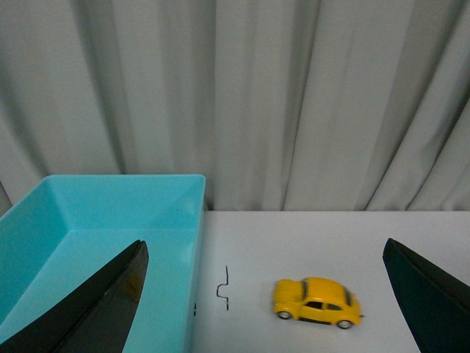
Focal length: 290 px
Shift needed to aim at the toy at (x=320, y=301), excluding any forward motion? Right 9.1 centimetres and down 22.0 centimetres
In this picture, how far from the camera is the toy at (x=320, y=301)? Around 33.7 centimetres
